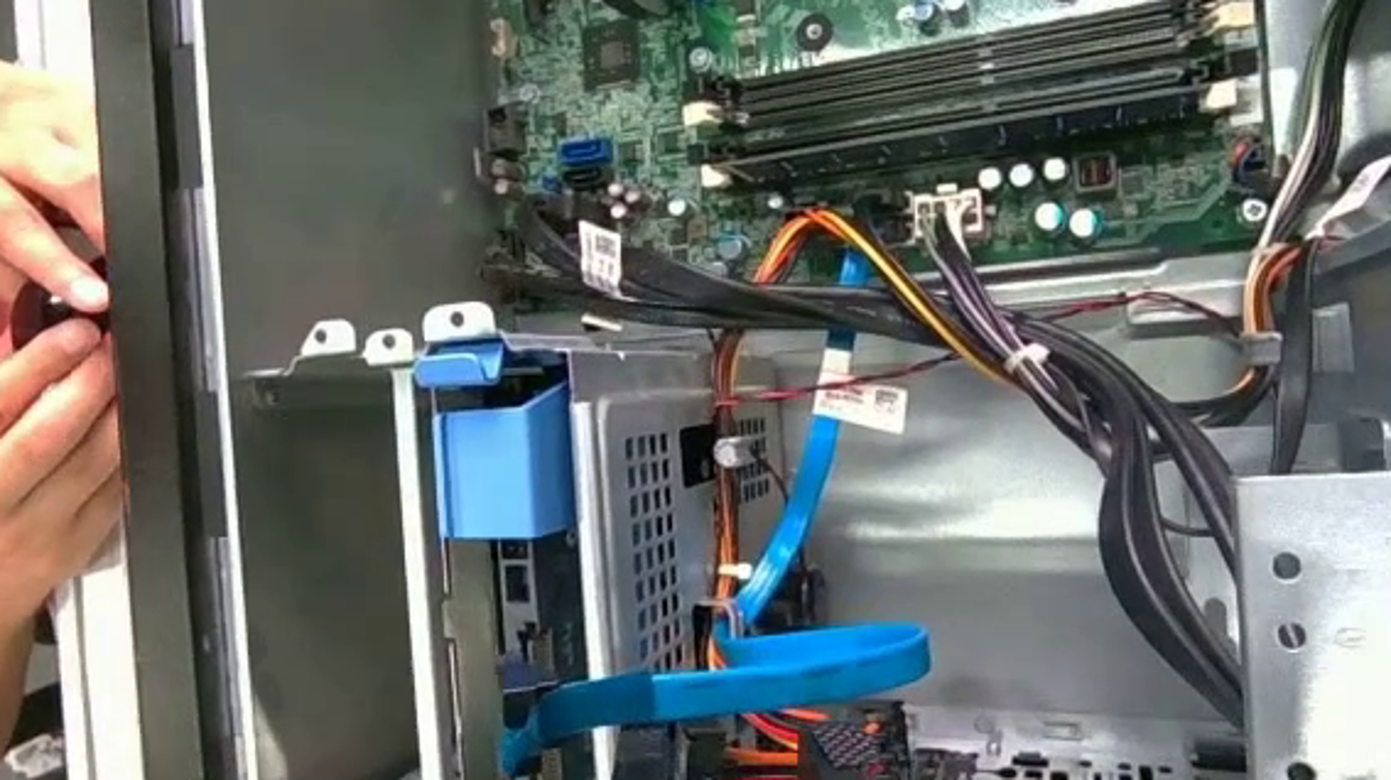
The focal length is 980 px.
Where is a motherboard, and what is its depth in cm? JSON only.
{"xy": [901, 11], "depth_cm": 30.3}
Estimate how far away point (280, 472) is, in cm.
24.0
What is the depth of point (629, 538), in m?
0.219
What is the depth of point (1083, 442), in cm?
23.1
